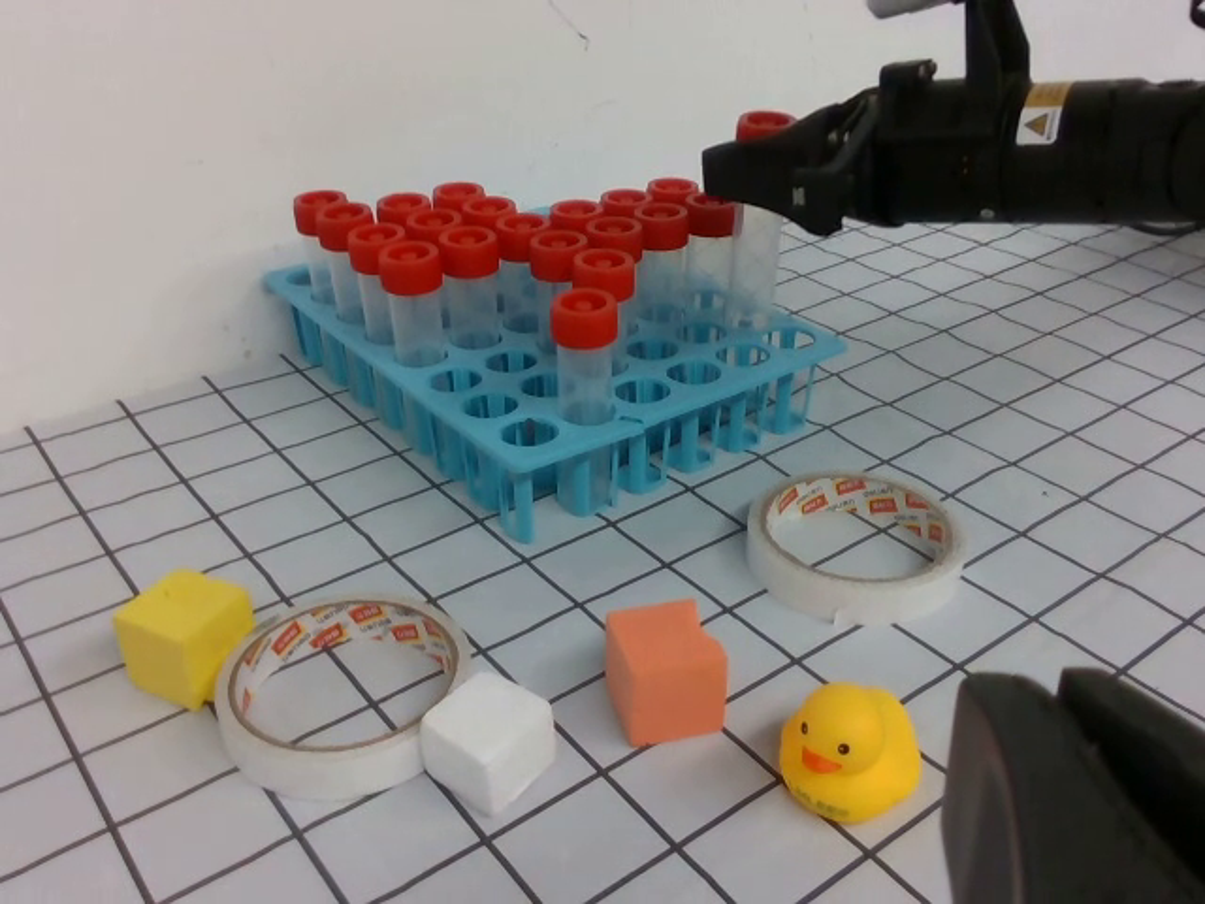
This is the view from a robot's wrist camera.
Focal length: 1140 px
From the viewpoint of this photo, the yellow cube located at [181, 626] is 42.2 cm away.
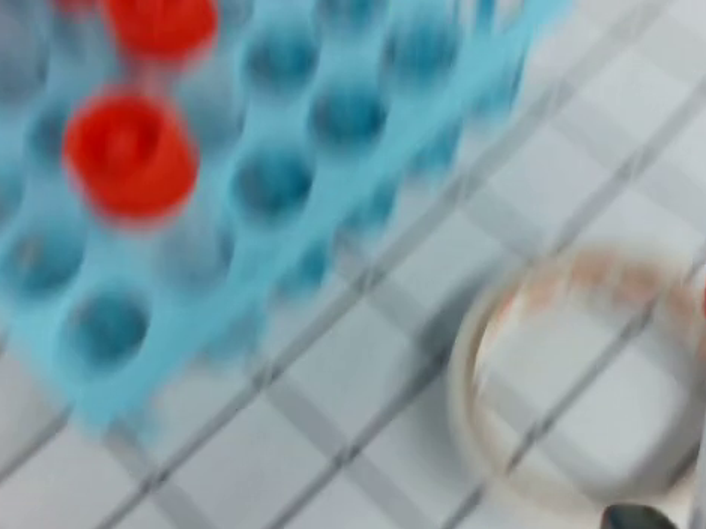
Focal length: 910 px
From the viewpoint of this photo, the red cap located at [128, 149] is 23.2 cm away.
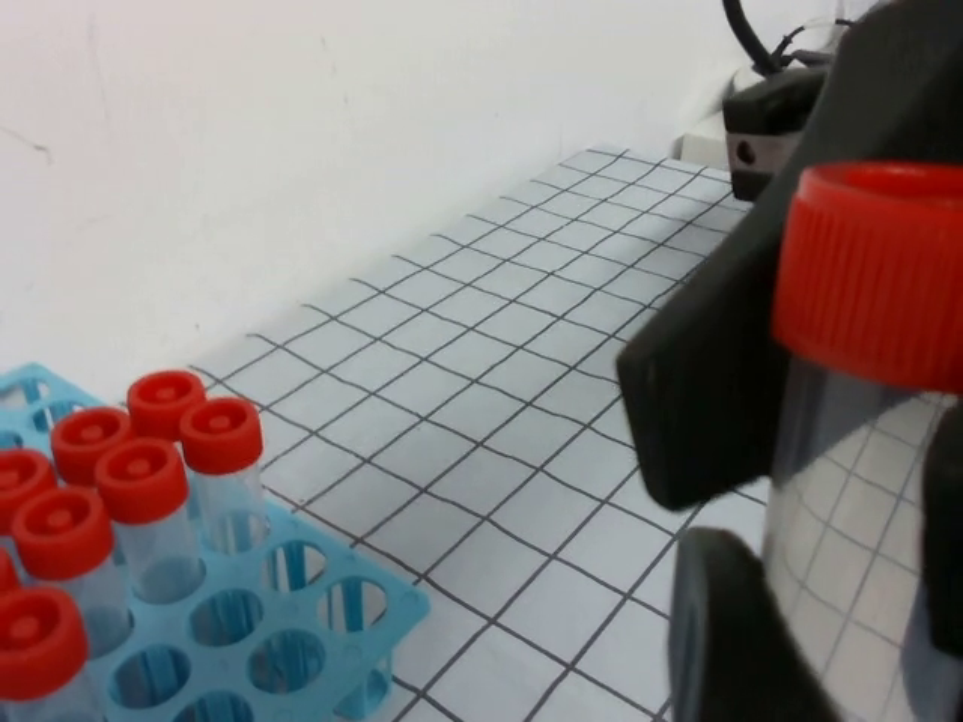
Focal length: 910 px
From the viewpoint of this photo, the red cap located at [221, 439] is 34.8 cm away.
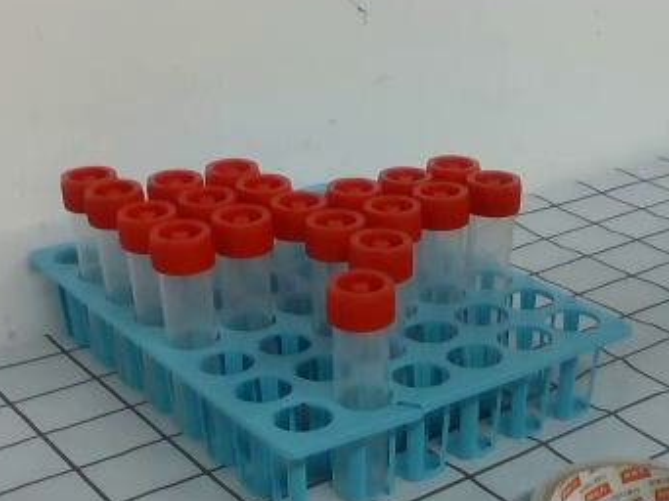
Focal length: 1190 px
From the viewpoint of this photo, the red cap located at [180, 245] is 54.6 cm away.
